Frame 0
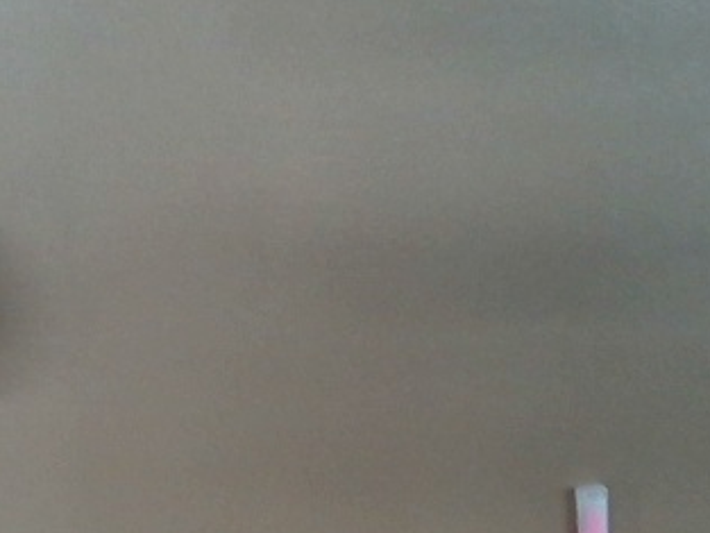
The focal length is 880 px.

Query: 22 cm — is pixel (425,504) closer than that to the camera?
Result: No
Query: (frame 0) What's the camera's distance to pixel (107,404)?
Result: 41.1 cm
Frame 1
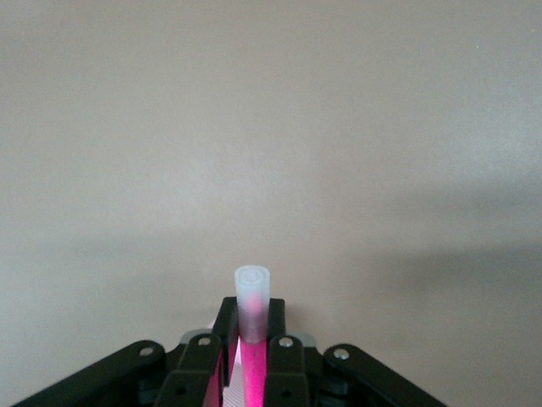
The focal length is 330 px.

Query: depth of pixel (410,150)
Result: 33.5 cm
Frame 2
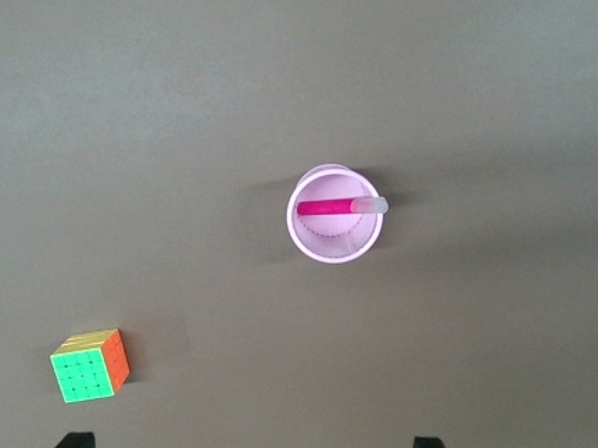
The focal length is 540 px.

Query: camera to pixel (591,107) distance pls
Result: 58.1 cm
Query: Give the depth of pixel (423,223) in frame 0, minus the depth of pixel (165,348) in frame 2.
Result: -23.5 cm
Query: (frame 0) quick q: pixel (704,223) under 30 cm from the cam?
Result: No
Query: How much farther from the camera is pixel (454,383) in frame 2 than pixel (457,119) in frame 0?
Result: 25.1 cm
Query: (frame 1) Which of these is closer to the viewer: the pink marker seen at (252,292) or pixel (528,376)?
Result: The pink marker seen at (252,292)
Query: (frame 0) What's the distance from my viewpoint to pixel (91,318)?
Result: 39.6 cm
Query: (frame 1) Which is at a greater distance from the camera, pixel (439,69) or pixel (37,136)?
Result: Pixel (37,136)
